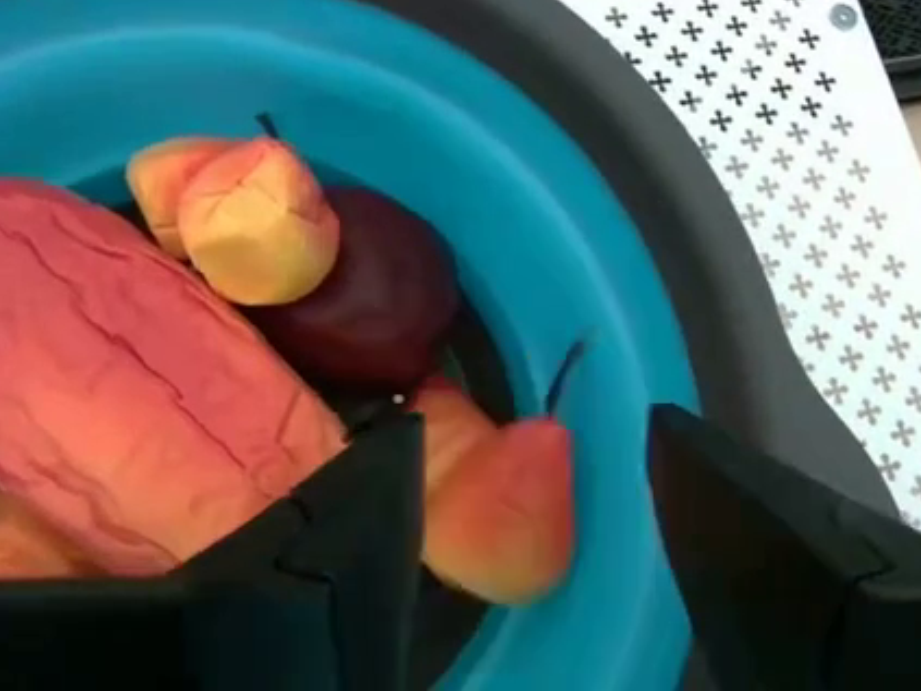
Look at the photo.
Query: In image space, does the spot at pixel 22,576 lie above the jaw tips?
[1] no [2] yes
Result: 1
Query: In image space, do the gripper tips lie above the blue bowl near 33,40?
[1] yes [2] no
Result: 2
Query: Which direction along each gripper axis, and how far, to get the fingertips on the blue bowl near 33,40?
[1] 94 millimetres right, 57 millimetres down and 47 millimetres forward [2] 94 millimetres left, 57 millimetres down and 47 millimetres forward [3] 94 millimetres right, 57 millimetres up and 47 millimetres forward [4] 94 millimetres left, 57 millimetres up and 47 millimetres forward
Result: 4
